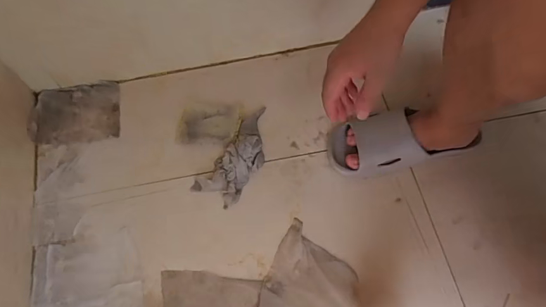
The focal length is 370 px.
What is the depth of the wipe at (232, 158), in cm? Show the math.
Endpoints: (265, 107), (198, 191)
Real span ~ 18.4 cm
Span in the image = sqrt((265 - 198)**2 + (191 - 107)**2) = 107 px
Distance from the camera = focal length * real span / span in the image = 370 * 18.4 / 107 = 63.6 cm
